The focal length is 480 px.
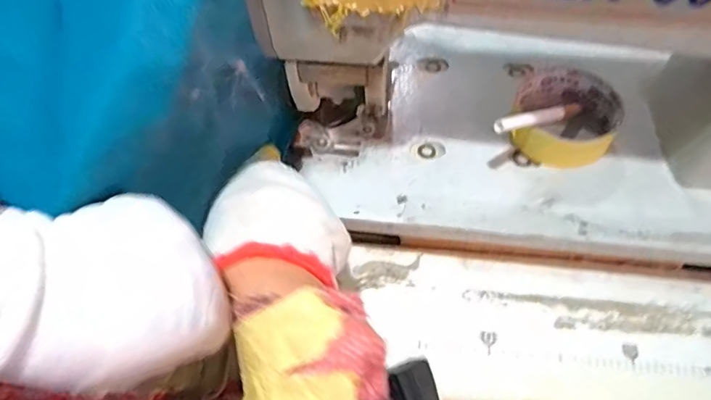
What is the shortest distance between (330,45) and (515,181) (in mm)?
173

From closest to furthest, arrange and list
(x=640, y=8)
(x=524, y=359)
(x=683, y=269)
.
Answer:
(x=640, y=8), (x=524, y=359), (x=683, y=269)

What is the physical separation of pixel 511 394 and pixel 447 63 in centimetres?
28.4

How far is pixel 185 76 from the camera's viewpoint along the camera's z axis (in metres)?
0.394

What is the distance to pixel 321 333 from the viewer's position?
21.3cm

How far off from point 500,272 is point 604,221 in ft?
0.280

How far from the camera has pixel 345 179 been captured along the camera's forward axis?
0.375 m

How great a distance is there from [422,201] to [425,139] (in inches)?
2.41

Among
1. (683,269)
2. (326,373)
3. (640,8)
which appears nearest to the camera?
(326,373)

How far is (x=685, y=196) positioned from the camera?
1.164 feet

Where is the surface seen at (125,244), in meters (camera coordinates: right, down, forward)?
(-0.098, 0.019, 0.206)

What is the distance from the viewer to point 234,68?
1.328ft

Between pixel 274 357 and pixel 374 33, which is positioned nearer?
pixel 274 357

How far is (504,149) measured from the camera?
1.264 feet

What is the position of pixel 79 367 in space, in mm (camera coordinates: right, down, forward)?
(-103, 63, 181)

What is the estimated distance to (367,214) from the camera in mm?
358

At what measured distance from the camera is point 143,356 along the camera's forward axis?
19.7 centimetres

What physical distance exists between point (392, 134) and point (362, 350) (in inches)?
8.78

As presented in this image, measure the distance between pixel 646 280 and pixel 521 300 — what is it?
0.331 feet

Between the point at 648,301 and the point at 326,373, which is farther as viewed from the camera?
the point at 648,301

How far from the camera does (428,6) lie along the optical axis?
0.271 meters

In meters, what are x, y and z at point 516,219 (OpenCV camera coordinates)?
(0.118, 0.014, 0.353)

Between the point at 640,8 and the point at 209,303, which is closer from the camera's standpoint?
the point at 209,303
